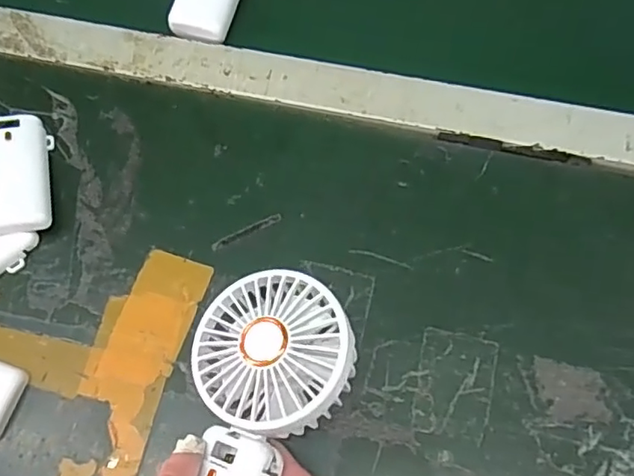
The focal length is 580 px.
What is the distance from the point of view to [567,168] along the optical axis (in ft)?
1.380

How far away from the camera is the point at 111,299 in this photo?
36.1 centimetres

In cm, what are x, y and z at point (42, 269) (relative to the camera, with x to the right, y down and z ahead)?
(-18.0, 2.0, 36.6)

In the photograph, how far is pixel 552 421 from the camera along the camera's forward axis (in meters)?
0.356

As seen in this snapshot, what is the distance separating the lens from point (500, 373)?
0.365m

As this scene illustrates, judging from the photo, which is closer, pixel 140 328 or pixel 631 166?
pixel 140 328

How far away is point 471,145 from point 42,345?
0.319 m

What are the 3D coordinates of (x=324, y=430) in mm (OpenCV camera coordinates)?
(3, 114, 345)

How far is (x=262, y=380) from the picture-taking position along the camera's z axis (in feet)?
0.987

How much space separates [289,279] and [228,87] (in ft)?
0.566

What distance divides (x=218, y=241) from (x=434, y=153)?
165mm

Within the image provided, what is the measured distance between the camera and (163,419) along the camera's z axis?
33.9 cm

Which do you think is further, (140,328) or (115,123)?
(115,123)

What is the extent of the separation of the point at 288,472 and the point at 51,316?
0.177 metres

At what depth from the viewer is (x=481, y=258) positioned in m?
0.394

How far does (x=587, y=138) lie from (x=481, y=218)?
0.097 meters

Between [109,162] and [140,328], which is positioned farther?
[109,162]

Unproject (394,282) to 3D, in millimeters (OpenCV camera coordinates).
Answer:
(49, 29, 384)

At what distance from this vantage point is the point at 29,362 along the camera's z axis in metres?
0.344

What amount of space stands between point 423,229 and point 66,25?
1.007 ft

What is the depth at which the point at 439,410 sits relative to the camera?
35.4 centimetres
